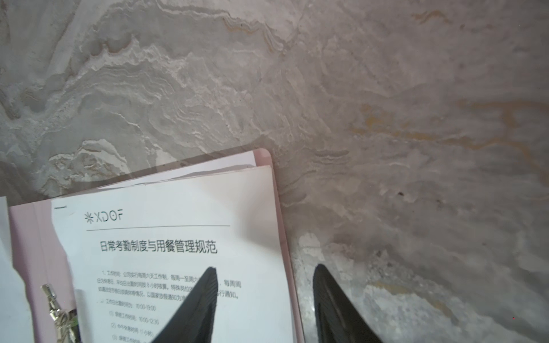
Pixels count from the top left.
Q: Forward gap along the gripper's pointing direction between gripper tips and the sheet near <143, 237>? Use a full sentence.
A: Along the tool axis, the sheet near <143, 237> sits beyond the tool tip by 5.1 centimeters.
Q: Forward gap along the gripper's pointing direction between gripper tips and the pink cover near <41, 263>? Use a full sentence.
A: Along the tool axis, the pink cover near <41, 263> sits beyond the tool tip by 8.0 centimeters.
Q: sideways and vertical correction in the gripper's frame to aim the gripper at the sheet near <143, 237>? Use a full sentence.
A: The sideways and vertical offset from the gripper's axis to the sheet near <143, 237> is 9.0 centimeters left and 2.5 centimeters down.
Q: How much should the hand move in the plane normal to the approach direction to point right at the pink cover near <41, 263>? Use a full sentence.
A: The sideways and vertical offset from the gripper's axis to the pink cover near <41, 263> is 23.3 centimeters left and 9.0 centimeters down.
